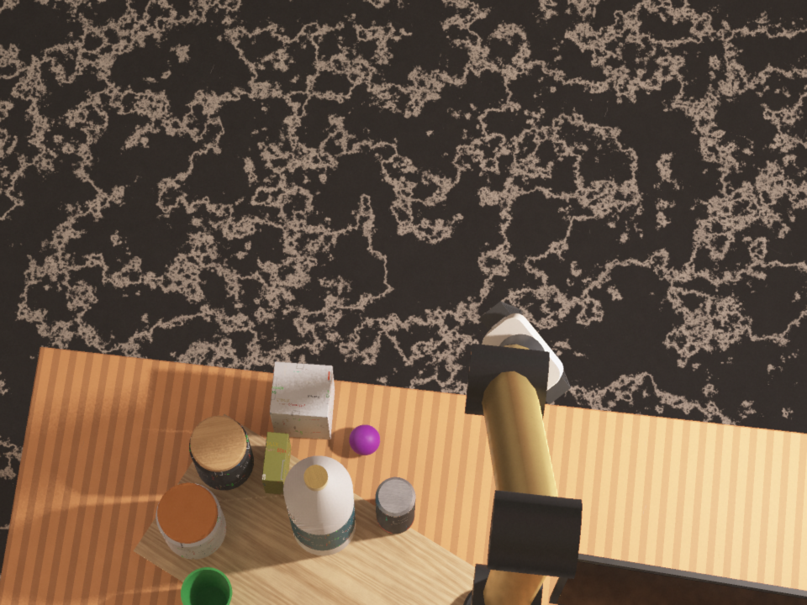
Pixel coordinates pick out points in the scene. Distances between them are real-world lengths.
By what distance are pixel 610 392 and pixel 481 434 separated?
0.985m

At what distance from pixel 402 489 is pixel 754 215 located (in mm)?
1438

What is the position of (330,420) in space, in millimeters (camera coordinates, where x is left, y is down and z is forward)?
(100, 162, 2930)

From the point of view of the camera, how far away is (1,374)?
3.918 metres

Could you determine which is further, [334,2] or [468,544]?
[334,2]

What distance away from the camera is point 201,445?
2.830 metres

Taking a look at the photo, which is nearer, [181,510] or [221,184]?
[181,510]

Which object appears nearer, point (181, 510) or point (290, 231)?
point (181, 510)

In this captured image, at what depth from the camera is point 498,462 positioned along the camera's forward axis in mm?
2191

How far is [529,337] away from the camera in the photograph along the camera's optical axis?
2472 millimetres

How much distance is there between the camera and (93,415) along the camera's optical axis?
2973 mm

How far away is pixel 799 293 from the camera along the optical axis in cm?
397.0

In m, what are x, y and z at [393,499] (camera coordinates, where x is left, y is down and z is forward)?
(0.013, 0.259, 2.801)

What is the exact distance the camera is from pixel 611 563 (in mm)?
2470

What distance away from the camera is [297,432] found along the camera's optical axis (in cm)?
293.5

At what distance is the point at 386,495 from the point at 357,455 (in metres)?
0.165

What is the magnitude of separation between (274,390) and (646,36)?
61.29 inches
